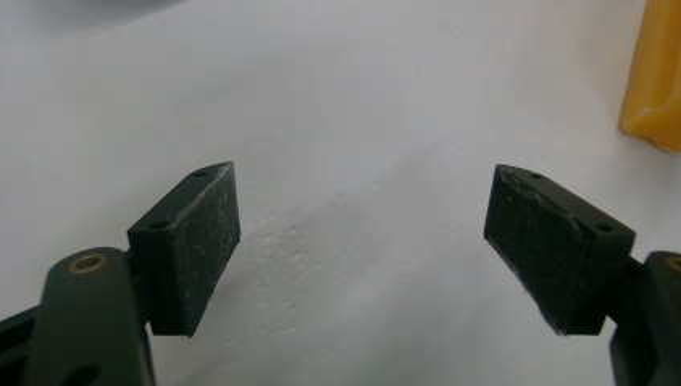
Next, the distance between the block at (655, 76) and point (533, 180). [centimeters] 12.1 cm
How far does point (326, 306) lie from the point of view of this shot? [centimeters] 12.0 cm
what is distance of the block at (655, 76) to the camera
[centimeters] 15.6 cm
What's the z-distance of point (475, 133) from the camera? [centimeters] 15.4 cm
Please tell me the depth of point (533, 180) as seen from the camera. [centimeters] 9.2 cm
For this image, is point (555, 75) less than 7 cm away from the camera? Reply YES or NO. NO
